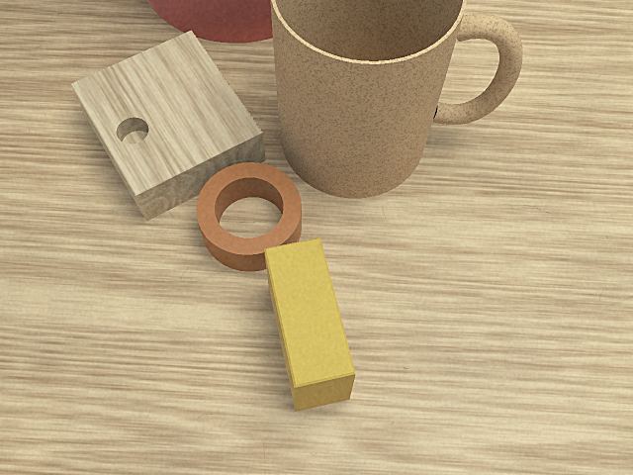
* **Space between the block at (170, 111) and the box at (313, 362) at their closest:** 61mm
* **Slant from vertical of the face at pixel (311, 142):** 1°
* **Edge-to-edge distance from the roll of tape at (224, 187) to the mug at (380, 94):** 11mm
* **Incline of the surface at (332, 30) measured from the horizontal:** 89°
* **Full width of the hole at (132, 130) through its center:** 15mm
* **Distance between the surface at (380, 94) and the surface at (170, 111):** 117mm
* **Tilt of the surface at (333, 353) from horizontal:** 0°
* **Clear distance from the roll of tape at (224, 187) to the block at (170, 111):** 4mm
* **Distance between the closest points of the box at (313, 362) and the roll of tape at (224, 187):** 9mm
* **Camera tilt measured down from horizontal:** 64°
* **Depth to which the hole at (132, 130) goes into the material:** 11mm
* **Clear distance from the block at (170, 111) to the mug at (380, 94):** 10mm
